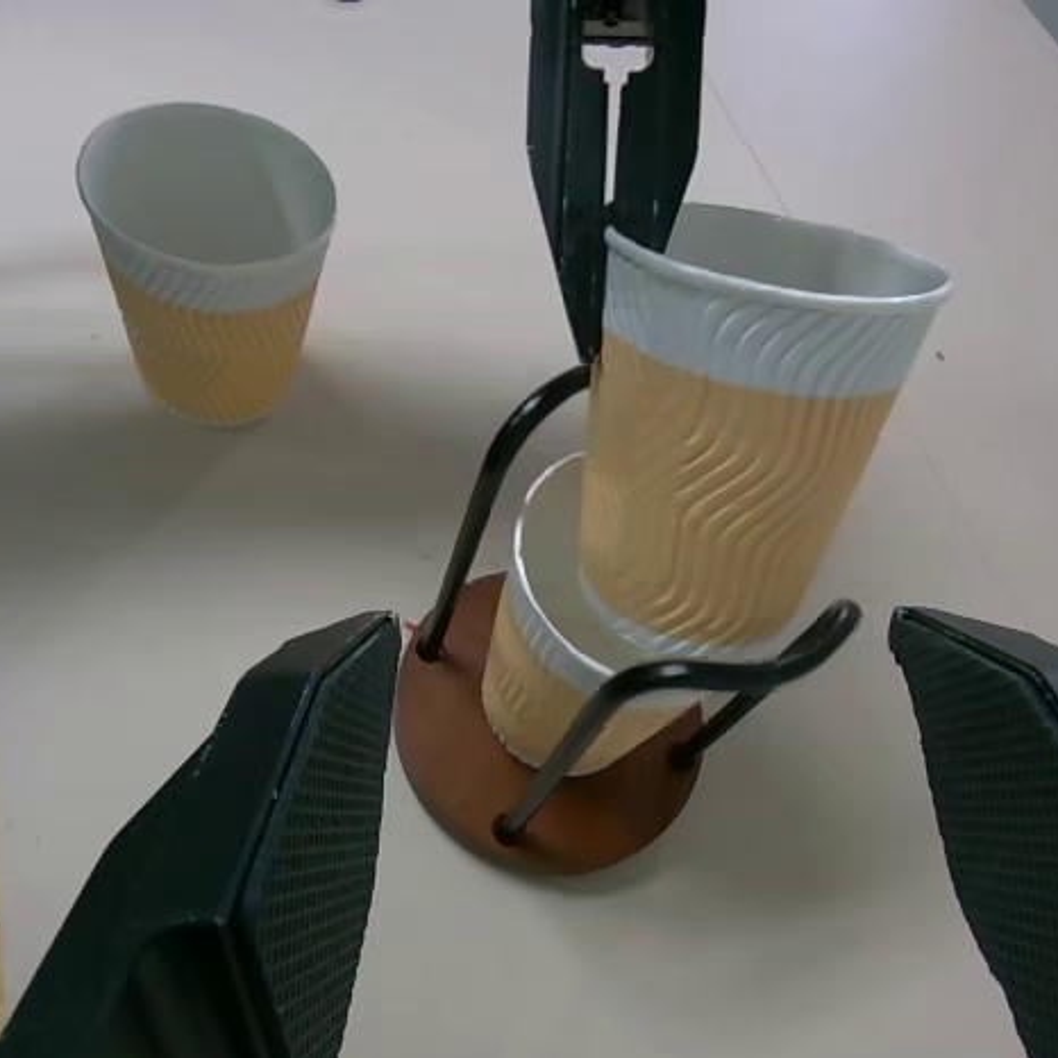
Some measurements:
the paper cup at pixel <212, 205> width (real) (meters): 0.071
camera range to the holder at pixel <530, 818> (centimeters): 26.3
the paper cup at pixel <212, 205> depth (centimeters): 30.3
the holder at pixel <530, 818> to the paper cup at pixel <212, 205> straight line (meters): 0.228
